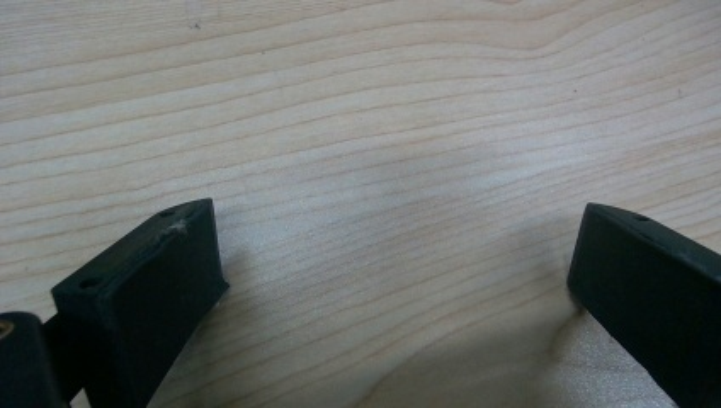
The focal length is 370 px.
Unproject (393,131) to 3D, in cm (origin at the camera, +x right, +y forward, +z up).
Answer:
(1.1, 12.2, 2.4)

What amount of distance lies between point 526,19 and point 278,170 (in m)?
0.113

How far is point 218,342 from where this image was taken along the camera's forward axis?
4.09 inches

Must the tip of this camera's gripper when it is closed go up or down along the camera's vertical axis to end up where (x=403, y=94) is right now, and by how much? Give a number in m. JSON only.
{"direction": "up", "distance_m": 0.046}

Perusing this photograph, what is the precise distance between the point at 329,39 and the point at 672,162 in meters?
0.129

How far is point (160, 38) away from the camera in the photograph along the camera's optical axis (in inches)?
5.48

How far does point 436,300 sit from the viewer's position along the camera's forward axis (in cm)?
10.9

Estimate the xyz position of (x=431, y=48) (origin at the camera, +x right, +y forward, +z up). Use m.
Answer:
(0.026, 0.137, 0.058)

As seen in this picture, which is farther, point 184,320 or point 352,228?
point 352,228

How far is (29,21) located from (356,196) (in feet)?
0.485

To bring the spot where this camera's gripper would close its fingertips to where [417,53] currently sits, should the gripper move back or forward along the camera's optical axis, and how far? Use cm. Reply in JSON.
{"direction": "forward", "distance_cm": 2.2}

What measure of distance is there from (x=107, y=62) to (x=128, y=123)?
0.031 m

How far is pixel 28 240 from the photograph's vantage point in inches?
4.30

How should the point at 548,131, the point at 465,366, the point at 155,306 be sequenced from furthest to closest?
1. the point at 548,131
2. the point at 465,366
3. the point at 155,306

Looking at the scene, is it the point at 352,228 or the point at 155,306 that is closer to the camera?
the point at 155,306

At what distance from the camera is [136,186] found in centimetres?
11.5

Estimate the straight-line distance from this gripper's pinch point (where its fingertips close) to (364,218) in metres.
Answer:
0.009

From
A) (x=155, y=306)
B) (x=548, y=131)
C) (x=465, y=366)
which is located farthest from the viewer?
(x=548, y=131)

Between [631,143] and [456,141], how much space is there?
61mm

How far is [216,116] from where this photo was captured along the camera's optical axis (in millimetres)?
125

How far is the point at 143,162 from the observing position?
11.8cm

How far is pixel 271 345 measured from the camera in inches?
4.09

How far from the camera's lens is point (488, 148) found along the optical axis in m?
0.121

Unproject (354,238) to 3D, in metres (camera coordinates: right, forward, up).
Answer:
(-0.002, 0.113, -0.010)

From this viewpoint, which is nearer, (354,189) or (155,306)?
(155,306)

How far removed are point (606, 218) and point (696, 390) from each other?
0.034m

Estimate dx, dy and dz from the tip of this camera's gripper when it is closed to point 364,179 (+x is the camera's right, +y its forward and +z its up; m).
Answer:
(-0.008, 0.002, 0.015)
